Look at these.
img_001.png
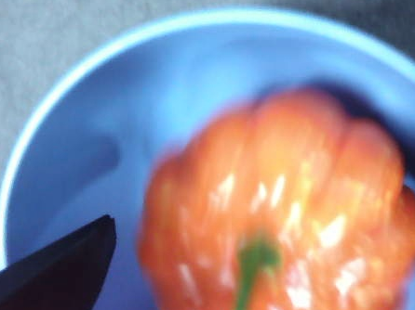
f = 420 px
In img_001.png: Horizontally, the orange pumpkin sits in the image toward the right.
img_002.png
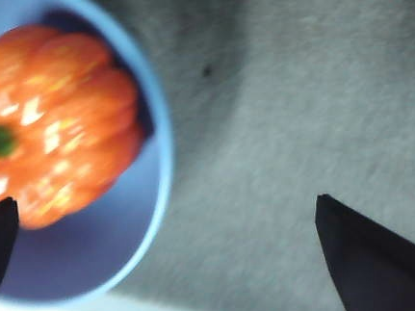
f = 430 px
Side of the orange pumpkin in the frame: left.
